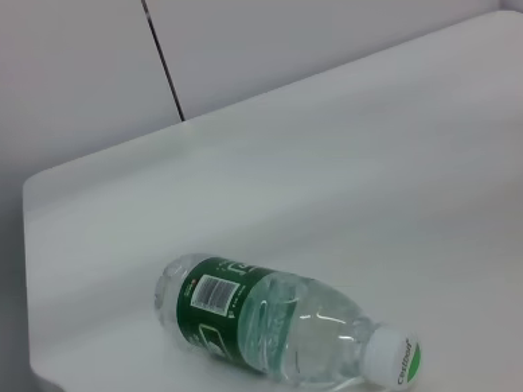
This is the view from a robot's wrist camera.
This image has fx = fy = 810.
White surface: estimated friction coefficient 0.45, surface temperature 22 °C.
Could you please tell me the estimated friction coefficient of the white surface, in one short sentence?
The white surface's estimated friction coefficient is 0.45.
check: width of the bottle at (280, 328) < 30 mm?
No.
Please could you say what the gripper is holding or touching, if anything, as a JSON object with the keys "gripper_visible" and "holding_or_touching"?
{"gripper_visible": false, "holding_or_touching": null}
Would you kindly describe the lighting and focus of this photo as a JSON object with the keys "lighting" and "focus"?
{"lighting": "even and fairly soft", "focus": "slightly soft"}
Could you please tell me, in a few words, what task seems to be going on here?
Possibly getting ready to pick up a bottle
